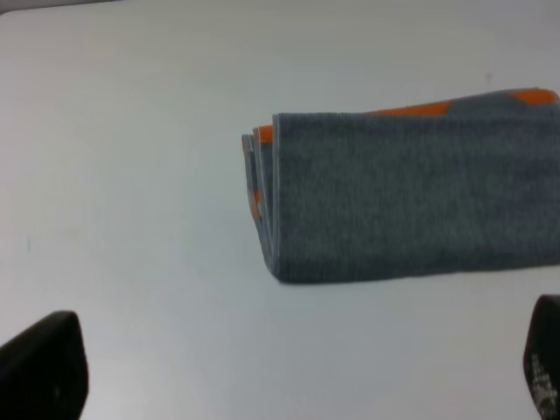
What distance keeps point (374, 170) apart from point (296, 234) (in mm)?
100

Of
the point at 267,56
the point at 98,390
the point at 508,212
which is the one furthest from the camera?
the point at 267,56

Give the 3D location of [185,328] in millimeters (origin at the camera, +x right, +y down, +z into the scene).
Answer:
(-72, 92, 410)

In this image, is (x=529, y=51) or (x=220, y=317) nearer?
(x=220, y=317)

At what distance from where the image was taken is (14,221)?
0.460m

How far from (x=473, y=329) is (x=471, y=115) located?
0.208 metres

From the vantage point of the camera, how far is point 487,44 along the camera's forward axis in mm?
591

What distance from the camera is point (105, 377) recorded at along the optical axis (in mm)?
389

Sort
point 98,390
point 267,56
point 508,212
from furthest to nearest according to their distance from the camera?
point 267,56, point 508,212, point 98,390

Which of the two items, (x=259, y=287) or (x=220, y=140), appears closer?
(x=259, y=287)

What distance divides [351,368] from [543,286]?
173 millimetres

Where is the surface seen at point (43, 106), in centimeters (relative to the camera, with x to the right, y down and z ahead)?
(-23.4, -10.1, 53.4)

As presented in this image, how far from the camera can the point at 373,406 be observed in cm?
38.0

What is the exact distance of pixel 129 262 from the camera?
1.443 feet

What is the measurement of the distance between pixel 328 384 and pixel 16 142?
1.190ft

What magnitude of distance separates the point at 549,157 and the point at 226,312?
1.054ft

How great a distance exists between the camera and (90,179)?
1.592 feet

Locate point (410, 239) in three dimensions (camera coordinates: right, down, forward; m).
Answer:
(0.109, 0.026, 0.441)

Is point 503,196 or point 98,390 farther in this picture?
point 503,196

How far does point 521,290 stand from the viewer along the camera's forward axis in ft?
1.413

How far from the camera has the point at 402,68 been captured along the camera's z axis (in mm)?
568

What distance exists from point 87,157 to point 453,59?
15.40 inches

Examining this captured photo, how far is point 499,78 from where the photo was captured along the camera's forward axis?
56.1 cm
